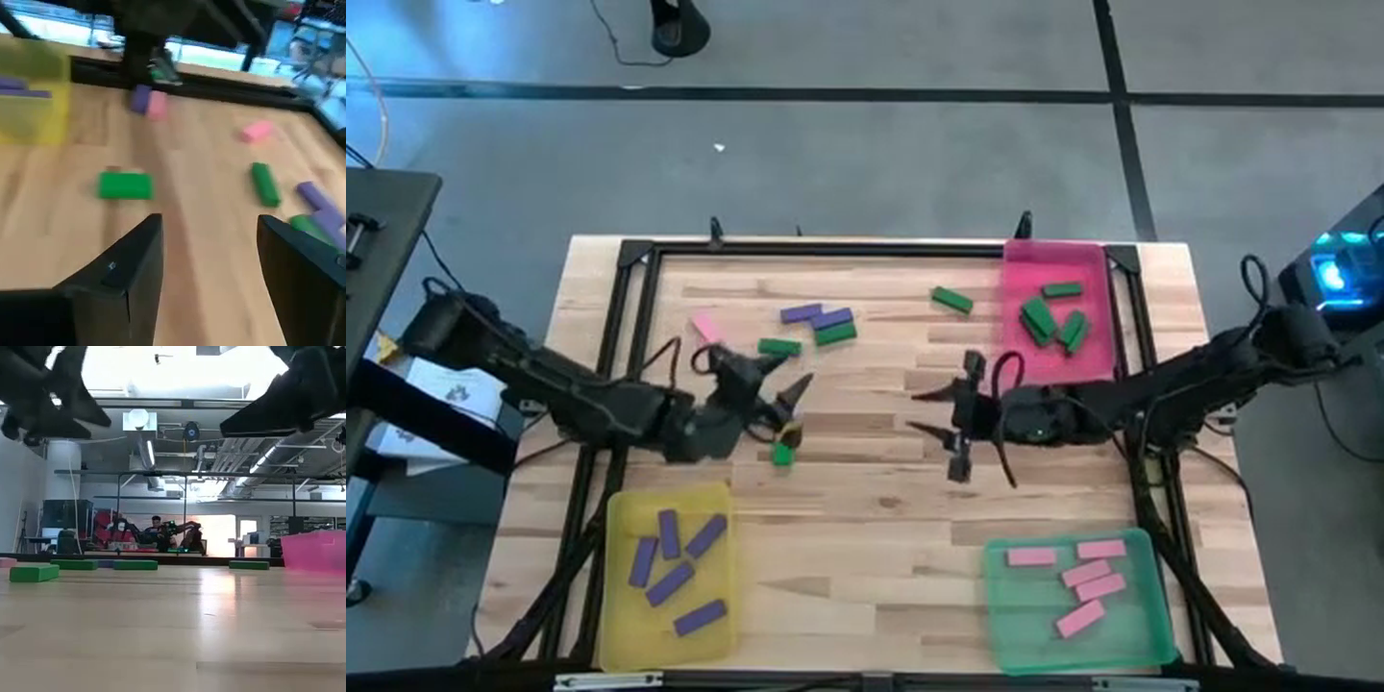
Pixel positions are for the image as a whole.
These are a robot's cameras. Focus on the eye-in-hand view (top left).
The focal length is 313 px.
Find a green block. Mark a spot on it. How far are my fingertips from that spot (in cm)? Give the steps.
Where the fingertips would meet: pixel (219, 226), depth ≈ 10.9 cm
Green block: pixel (124, 185), depth ≈ 35.0 cm
Ahead = object depth - fingertip depth = 35.0 - 10.9 = 24.1 cm
Right of the fingertips ≈ -8.3 cm
Down from the fingertips ≈ -0.6 cm
Distance = sqrt(ahead^2 + right^2 + down^2) = sqrt(24.1^2 + (-8.3)^2 + (-0.6)^2) = 25.5 cm
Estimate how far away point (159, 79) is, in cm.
56.7
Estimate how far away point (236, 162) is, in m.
0.46
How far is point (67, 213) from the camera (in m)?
0.32
